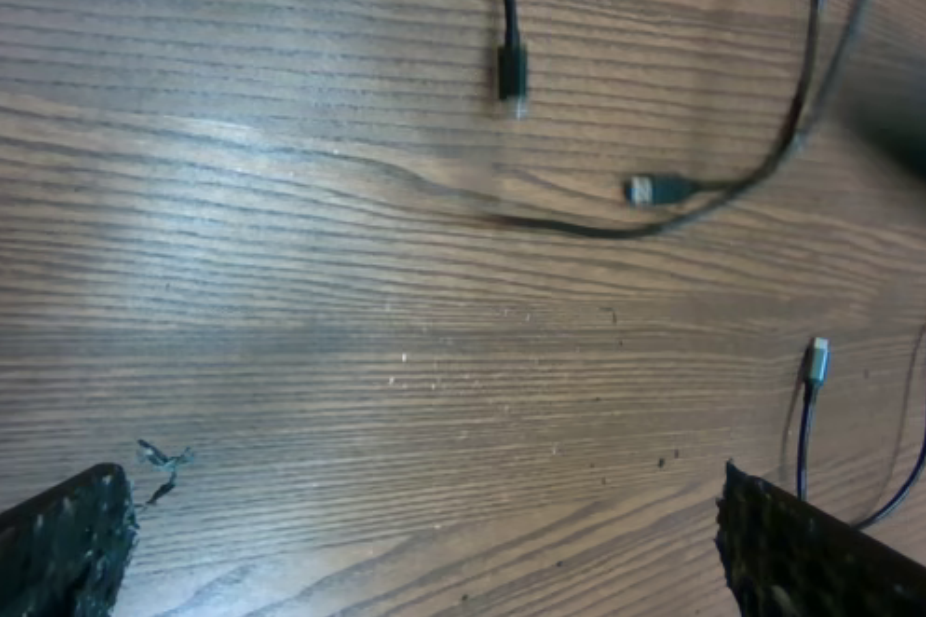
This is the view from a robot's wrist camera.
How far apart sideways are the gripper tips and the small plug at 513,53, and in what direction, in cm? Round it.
3 to the right
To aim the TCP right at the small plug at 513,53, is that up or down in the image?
up
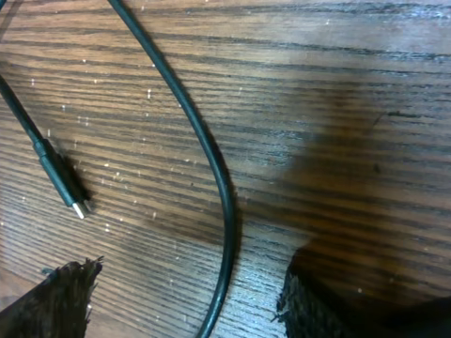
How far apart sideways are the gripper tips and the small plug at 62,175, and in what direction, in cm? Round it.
5 to the left
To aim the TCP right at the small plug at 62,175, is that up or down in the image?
up
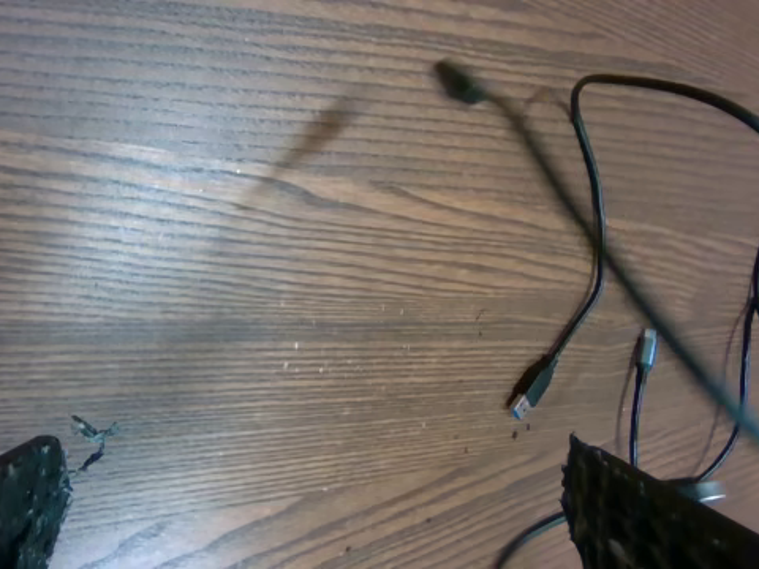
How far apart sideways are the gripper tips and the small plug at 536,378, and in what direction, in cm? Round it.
14 to the right
